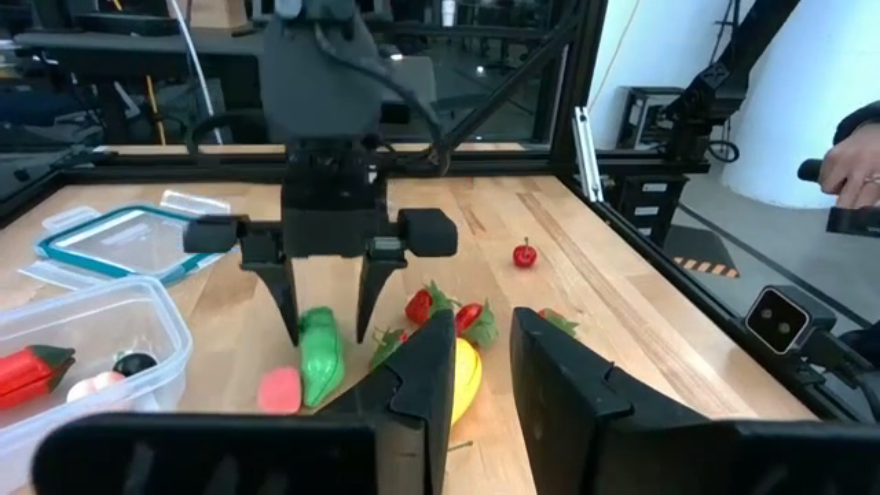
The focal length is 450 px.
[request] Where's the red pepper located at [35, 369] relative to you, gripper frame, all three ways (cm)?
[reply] left: 27.5 cm, down: 11.3 cm and forward: 14.4 cm
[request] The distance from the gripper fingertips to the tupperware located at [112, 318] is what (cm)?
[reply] 34.0 cm
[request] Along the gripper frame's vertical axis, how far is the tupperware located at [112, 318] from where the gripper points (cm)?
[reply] down: 10.3 cm
